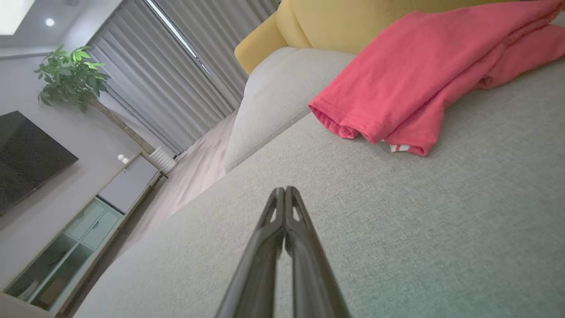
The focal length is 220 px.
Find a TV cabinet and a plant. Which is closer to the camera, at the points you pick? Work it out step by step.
TV cabinet: at (88, 221), depth ≈ 188.4 cm
Plant: at (70, 75), depth ≈ 244.7 cm
Depths: 188.4 < 244.7
Closer to the camera: TV cabinet
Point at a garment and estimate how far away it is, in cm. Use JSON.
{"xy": [419, 79], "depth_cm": 20.1}
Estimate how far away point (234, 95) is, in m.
3.556
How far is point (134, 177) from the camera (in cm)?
254.6
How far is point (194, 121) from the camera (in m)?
3.750
